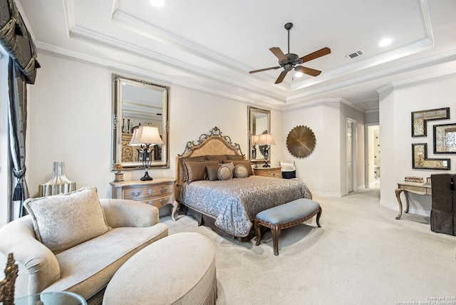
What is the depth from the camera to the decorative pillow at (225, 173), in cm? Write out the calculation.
Edges: (217, 172), (232, 172)
True size across the view: about 30.2 cm
Size in the image = 232 - 217 = 15 px
Focal length: about 200 px
Distance = focal length * true size / size in the image = 200 * 30.2 / 15 = 402.7 cm
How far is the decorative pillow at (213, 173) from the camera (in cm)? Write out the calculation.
Edges: (213, 164), (213, 180)
True size across the view: about 32.8 cm
Size in the image = 180 - 164 = 16 px
Distance = focal length * true size / size in the image = 200 * 32.8 / 16 = 410.0 cm
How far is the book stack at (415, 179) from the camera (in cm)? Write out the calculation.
Edges: (404, 178), (424, 180)
True size across the view: about 36.4 cm
Size in the image = sqrt((424 - 404)^2 + (180 - 178)^2) = 20 px
Distance = focal length * true size / size in the image = 200 * 36.4 / 20 = 364.0 cm
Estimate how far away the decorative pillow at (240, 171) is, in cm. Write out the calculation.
Edges: (233, 172), (248, 172)
True size across the view: about 30.9 cm
Size in the image = 248 - 233 = 15 px
Distance = focal length * true size / size in the image = 200 * 30.9 / 15 = 412.0 cm
